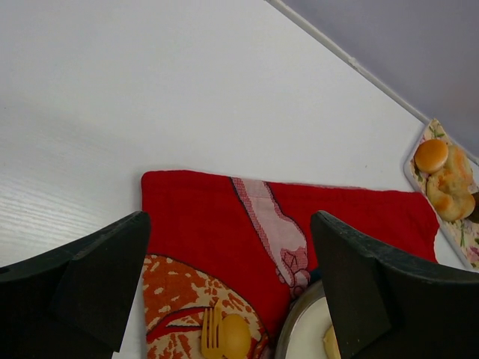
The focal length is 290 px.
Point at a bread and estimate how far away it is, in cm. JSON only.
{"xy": [431, 153], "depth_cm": 57.6}
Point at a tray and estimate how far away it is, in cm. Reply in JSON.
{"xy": [461, 233], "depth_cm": 64.0}
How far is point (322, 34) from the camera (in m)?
0.546
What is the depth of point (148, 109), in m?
0.327
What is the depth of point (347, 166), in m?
0.487
